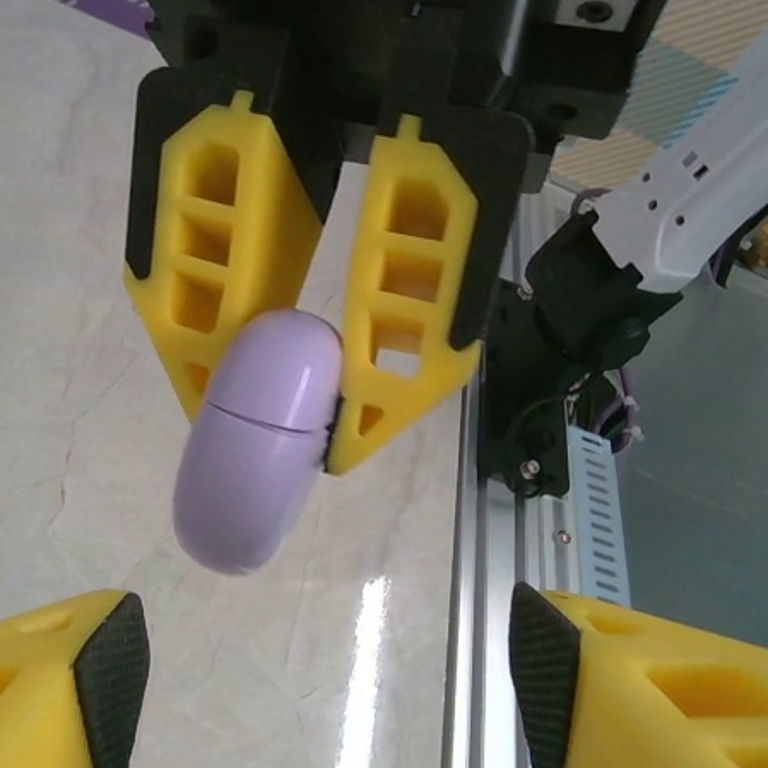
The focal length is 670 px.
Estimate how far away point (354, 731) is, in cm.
34.8
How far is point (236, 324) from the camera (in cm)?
12.6
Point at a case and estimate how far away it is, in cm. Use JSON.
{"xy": [254, 448], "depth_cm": 10.4}
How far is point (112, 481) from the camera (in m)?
0.379
